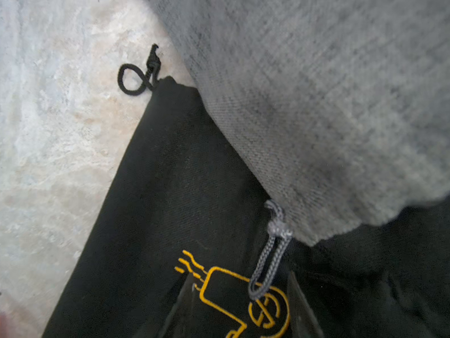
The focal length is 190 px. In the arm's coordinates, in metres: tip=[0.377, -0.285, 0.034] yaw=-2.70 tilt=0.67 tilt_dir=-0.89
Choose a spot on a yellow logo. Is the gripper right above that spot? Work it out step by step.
Yellow logo: at (268, 314)
Spot straight below the gripper: (246, 269)
Gap right in the image ≈ 0.013 m
Gap up in the image ≈ -0.020 m
Image right, in the arm's axes = (cos(yaw), sin(yaw)) = (cos(-2.70), sin(-2.70)) = (-0.904, -0.427)
Image up, in the arm's axes = (-sin(yaw), cos(yaw)) = (0.427, -0.904)
Move = gap right × image right + gap up × image up = 0.013 × (-0.904, -0.427) + (-0.020) × (0.427, -0.904) = (-0.020, 0.013) m
Goal = tip + move = (0.377, -0.285) + (-0.020, 0.013) = (0.357, -0.272) m
Length of the move = √((-0.020)² + 0.013²) = 0.024 m
Lined up (within 0.02 m)? 0.024 ≥ 0.02, so no
